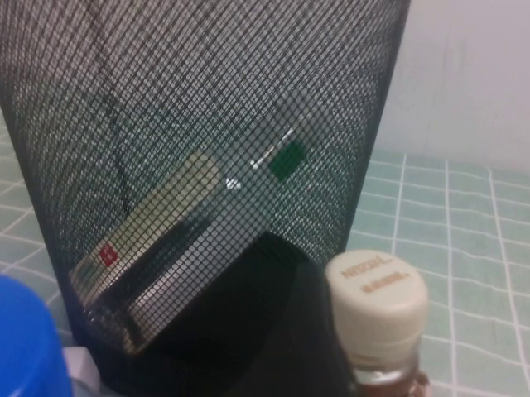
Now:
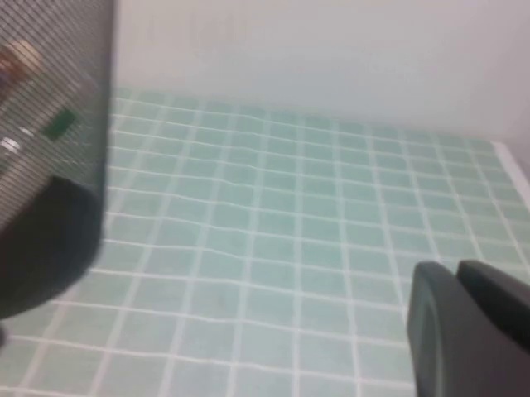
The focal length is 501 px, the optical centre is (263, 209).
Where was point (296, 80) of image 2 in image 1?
out of view
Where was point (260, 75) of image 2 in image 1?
[517, 137]
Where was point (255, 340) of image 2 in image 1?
out of view
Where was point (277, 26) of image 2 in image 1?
out of view
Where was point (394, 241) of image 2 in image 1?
out of view
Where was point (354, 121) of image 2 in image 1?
out of view
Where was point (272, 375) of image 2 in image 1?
out of view
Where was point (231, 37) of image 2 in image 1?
[485, 93]
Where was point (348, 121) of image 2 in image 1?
out of view
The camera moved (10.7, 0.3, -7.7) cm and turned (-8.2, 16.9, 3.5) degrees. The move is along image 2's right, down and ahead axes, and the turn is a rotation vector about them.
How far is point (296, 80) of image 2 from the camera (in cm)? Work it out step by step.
In image 1: out of view, so can't triangulate
Depth ≈ 69.0 cm
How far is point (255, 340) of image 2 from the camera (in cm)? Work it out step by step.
In image 1: out of view, so can't triangulate
Depth ≈ 41.2 cm
